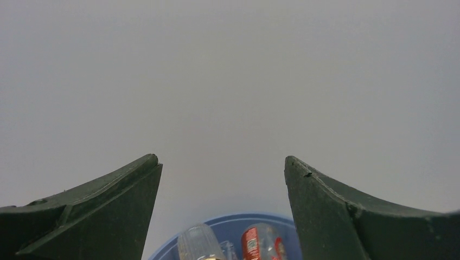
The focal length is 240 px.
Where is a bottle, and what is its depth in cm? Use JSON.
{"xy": [262, 246], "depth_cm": 30.3}
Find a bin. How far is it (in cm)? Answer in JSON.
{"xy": [229, 226], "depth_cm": 35.5}
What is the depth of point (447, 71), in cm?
40.5
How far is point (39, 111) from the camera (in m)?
0.322
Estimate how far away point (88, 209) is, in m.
0.075
